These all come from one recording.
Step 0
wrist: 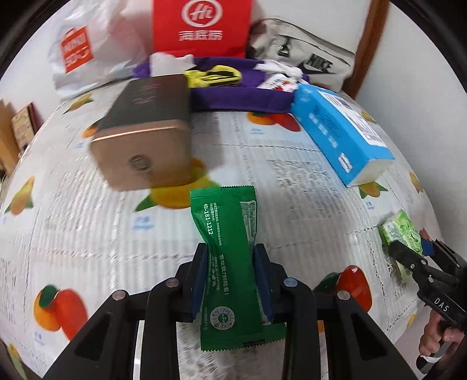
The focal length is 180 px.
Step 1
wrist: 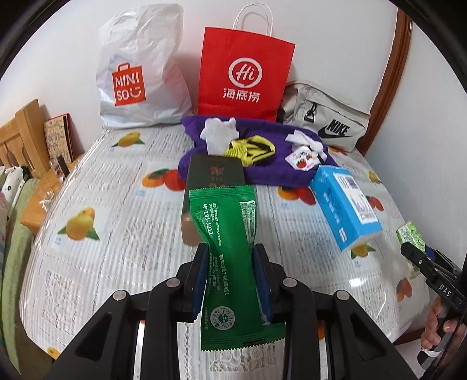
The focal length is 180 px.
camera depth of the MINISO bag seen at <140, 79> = 0.280 meters.
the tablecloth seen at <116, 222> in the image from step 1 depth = 0.228 meters.
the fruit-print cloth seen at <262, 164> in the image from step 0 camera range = 0.184 meters.
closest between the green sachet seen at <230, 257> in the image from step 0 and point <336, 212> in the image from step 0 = The green sachet seen at <230, 257> in the image from step 0.
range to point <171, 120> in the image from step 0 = 0.109 meters.
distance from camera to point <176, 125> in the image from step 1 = 0.427 meters.
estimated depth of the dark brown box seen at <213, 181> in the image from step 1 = 0.225 meters.
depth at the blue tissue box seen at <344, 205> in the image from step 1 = 0.253 meters.
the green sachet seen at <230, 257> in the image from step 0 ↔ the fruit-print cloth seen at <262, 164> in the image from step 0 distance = 0.108 meters.
